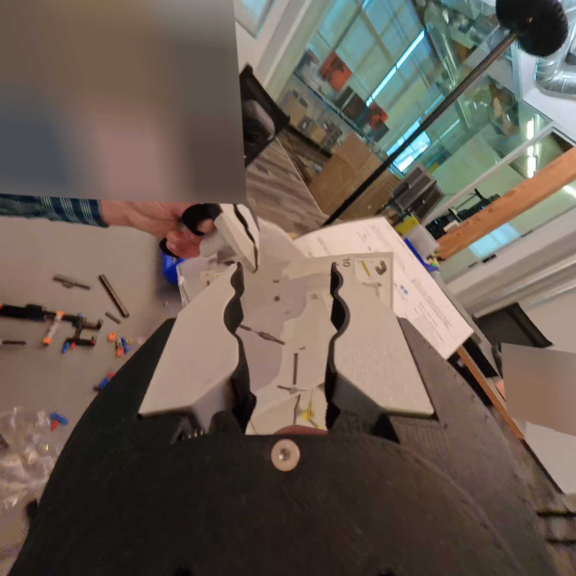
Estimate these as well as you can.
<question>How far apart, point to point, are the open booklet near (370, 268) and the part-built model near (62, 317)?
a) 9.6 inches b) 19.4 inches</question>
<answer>b</answer>
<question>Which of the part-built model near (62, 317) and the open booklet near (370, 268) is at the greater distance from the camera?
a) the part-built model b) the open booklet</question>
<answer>a</answer>
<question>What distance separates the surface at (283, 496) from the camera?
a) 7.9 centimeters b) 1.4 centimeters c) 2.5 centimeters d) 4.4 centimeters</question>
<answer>d</answer>
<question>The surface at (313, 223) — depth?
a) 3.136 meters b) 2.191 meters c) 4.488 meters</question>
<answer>a</answer>
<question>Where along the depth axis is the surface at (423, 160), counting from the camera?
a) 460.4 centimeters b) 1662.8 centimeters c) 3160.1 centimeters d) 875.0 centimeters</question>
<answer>a</answer>
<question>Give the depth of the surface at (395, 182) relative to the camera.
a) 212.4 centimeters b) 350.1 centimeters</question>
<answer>b</answer>
